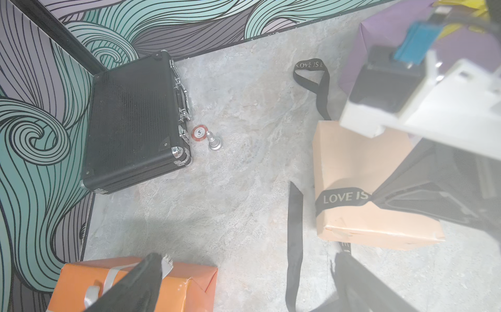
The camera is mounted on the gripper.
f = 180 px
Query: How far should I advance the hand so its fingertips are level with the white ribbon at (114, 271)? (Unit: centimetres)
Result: ~7.2 cm
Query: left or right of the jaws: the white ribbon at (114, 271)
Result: Left
